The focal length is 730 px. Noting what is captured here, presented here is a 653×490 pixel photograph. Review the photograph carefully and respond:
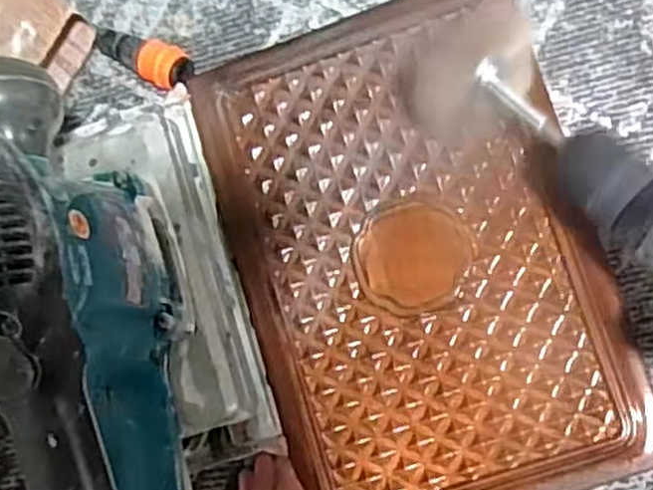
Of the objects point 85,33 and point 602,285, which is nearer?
point 602,285

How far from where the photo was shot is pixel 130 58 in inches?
19.60

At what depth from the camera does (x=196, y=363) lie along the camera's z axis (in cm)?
40.7

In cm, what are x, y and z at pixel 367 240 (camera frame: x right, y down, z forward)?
(2.6, -0.2, 43.6)

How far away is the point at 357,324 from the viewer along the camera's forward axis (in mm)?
430

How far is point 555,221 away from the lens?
40.6cm

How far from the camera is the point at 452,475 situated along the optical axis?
40.1 cm

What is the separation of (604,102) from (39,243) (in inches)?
12.53

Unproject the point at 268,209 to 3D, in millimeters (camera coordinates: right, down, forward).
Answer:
(-33, -20, 455)

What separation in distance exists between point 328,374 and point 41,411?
0.16 meters

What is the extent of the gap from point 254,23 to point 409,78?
118 millimetres

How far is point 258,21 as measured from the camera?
1.629ft

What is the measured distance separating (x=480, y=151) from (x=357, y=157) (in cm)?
7.4

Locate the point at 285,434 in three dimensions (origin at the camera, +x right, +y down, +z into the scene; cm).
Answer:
(-2.3, 11.4, 43.5)

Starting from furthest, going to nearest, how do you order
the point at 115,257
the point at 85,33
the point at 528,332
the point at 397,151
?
the point at 85,33, the point at 397,151, the point at 528,332, the point at 115,257

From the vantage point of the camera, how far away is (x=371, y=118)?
0.45 meters

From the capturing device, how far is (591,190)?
0.35 m

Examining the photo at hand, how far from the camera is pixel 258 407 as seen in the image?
43.3 cm

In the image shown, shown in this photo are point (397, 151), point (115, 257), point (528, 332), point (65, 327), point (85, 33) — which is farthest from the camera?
point (85, 33)

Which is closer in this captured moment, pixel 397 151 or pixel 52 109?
pixel 52 109

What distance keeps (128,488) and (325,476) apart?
107 millimetres

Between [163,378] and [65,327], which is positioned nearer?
[65,327]

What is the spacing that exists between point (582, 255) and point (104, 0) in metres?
0.36
